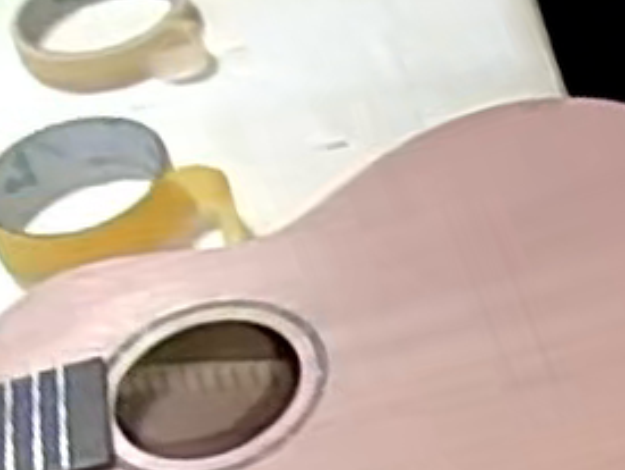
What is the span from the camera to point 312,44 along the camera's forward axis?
29.53 inches

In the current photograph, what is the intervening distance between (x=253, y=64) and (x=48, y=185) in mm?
117

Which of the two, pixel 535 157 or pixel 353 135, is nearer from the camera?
pixel 535 157

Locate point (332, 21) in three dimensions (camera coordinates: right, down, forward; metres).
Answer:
(0.010, -0.106, 0.761)

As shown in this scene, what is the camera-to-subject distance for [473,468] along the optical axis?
43.8 cm

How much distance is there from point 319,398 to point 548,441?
0.072 metres

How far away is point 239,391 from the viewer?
1.877 feet

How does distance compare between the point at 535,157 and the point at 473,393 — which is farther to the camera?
the point at 535,157

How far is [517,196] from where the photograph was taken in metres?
0.515

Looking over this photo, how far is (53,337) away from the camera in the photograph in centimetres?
51.5

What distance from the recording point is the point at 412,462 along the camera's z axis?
0.441 m

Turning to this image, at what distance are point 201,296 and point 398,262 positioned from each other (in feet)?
0.220

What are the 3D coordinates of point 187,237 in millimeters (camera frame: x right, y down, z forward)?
(-52, 1, 647)

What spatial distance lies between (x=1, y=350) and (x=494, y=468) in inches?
6.89

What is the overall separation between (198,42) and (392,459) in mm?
350

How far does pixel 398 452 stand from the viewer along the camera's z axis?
1.463ft

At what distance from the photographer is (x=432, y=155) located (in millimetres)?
541

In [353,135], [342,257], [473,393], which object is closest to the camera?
[473,393]

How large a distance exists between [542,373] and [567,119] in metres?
0.115

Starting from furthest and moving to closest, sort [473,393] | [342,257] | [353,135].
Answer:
[353,135] → [342,257] → [473,393]

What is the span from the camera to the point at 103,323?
0.517 m

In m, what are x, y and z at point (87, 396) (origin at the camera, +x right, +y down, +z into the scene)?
(-0.070, 0.051, 0.491)
